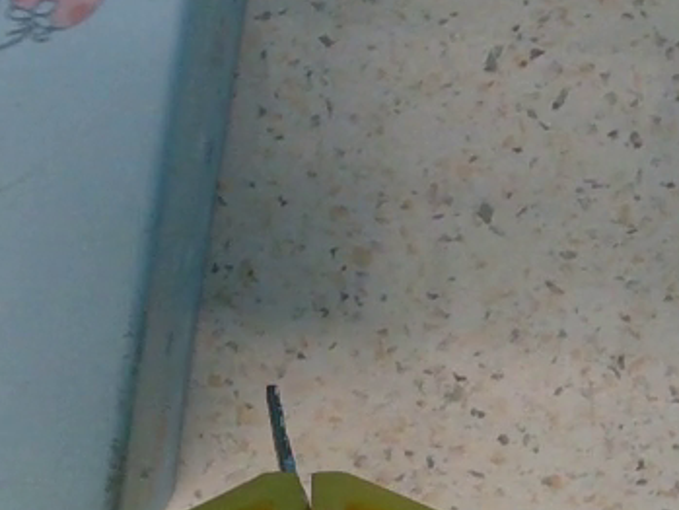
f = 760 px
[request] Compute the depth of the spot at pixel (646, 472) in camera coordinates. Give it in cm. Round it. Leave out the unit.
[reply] 16
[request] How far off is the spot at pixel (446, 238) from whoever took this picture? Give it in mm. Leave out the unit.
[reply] 160
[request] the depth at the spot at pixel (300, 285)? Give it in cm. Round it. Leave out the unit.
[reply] 16
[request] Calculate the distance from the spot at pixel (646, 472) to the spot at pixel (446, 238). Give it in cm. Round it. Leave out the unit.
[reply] 6
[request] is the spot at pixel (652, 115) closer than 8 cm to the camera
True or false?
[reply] false
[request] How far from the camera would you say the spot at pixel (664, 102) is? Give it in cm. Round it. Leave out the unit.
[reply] 16
